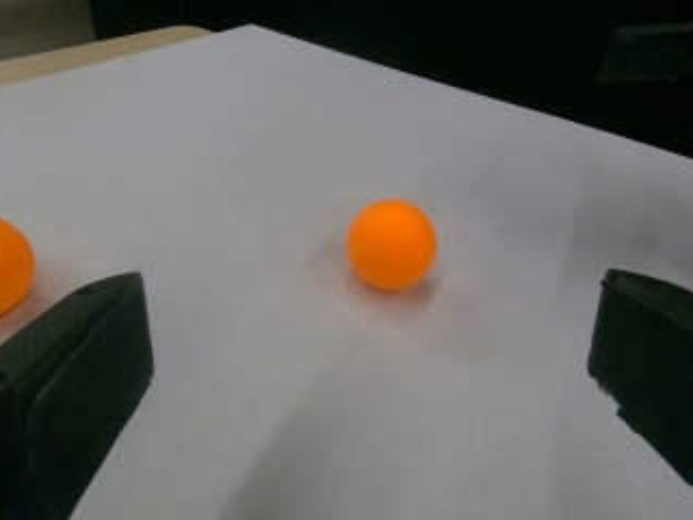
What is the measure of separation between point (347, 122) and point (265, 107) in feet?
0.211

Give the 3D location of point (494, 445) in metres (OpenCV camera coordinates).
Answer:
(0.052, 0.066, 0.169)

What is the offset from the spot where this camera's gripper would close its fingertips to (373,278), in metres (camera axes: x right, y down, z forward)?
(0.008, 0.000, 0.091)

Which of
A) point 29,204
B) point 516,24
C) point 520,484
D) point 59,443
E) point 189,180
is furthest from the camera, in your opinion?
point 516,24

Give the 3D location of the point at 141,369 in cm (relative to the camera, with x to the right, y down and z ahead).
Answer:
(-3.7, 2.0, 8.2)

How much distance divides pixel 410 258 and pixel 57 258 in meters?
0.156

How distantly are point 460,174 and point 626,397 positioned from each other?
0.257 m

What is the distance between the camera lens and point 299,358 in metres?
0.184

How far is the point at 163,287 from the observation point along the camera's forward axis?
200mm

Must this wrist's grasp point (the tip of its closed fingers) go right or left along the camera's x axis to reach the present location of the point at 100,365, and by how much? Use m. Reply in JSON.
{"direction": "left", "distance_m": 0.041}

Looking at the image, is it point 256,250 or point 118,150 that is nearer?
point 256,250

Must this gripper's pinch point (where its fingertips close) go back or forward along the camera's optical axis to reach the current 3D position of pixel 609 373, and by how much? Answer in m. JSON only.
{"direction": "back", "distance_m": 0.031}

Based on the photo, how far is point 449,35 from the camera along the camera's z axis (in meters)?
0.748

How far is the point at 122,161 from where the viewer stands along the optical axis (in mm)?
270

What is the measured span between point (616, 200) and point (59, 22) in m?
1.501

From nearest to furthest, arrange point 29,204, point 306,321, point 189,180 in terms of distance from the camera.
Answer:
point 306,321
point 29,204
point 189,180

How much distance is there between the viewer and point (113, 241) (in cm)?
21.7

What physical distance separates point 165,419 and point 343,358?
0.069 meters

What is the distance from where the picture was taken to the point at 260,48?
45.6 cm

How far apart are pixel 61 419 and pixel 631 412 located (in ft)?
0.283

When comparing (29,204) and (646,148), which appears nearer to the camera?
(29,204)

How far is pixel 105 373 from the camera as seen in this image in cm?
7.1

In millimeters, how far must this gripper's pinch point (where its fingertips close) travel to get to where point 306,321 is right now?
89

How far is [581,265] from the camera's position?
0.859 feet

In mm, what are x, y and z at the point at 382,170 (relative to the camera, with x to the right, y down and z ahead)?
(23, -59, 308)

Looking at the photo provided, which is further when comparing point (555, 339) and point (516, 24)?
point (516, 24)

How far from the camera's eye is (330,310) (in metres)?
0.206
